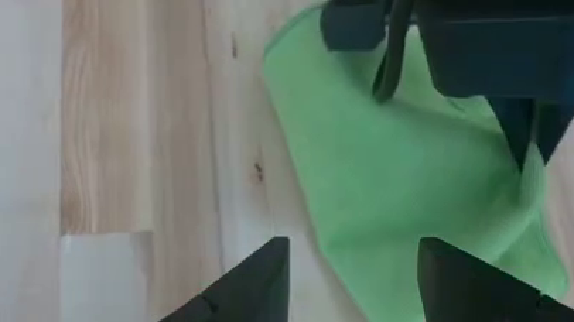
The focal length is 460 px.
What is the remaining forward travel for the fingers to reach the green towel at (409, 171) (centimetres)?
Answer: 12.7 cm
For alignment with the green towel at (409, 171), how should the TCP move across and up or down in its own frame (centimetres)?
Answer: Right by 3.9 cm and down by 2.6 cm
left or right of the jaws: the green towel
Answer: Right
